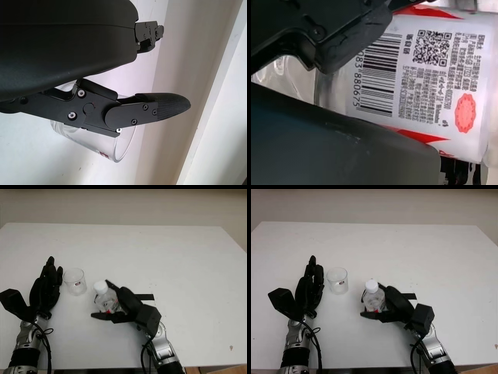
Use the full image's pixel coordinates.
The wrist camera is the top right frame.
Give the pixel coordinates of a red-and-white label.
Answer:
(438, 72)

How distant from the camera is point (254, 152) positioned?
0.06m

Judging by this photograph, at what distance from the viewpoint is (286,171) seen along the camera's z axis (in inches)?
2.41

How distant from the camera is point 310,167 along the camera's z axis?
0.06 meters

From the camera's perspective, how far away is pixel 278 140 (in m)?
0.06

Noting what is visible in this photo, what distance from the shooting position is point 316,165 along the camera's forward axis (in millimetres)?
65

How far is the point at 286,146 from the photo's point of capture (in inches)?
2.40

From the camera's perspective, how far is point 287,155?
0.201ft
